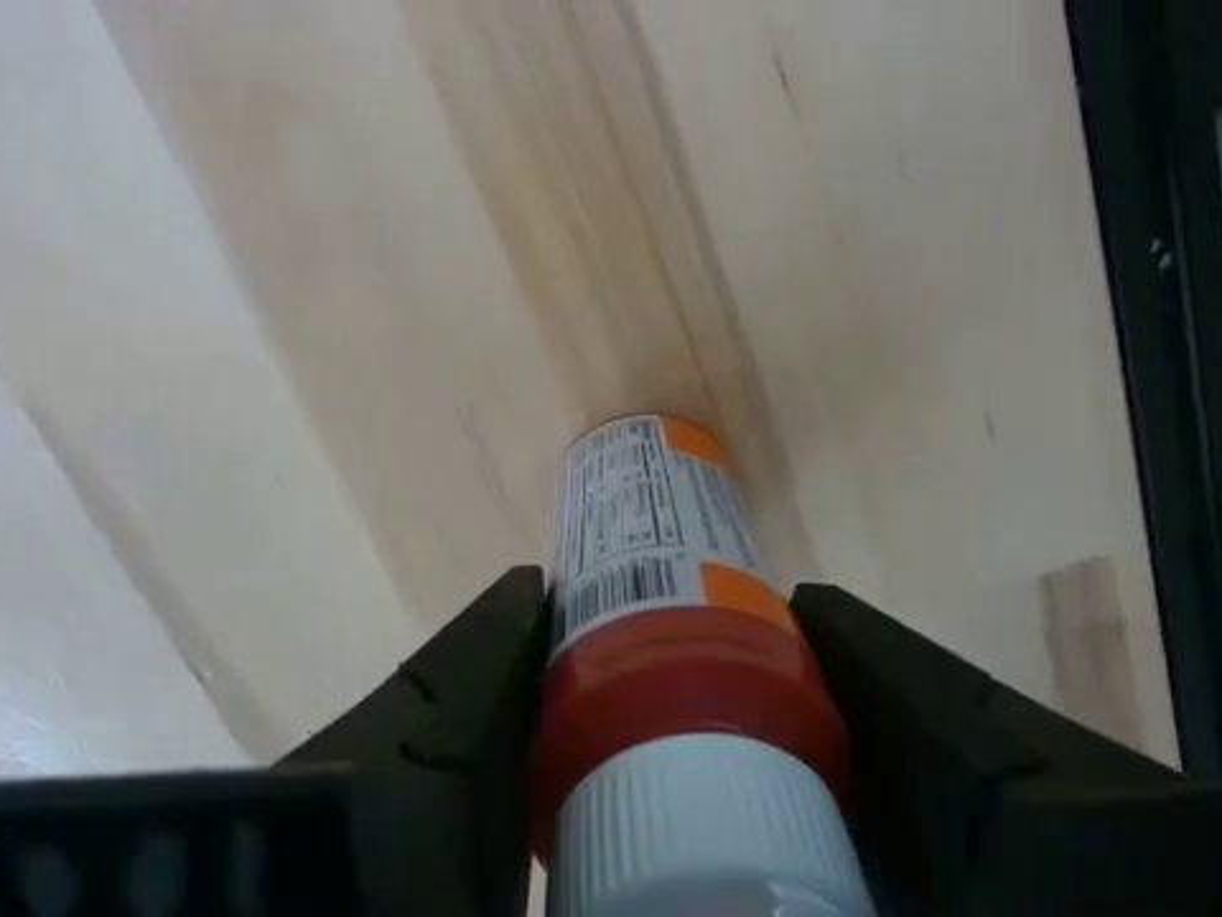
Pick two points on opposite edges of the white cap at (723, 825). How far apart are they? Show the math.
Actual size ≈ 2.4 cm
Edge pixels: (558, 825), (843, 825)
Apparent size = 843 - 558 = 285 px
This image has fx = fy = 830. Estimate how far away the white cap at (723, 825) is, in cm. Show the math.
Distance from the camera = focal length * actual size / apparent size = 830 * 2.4 / 285 = 7.0 cm
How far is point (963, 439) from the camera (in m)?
0.154
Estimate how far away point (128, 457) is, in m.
0.148
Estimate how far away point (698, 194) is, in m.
0.137
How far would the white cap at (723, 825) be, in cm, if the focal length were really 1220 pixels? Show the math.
Distance from the camera = focal length * actual size / apparent size = 1220 * 2.4 / 285 = 10.3 cm
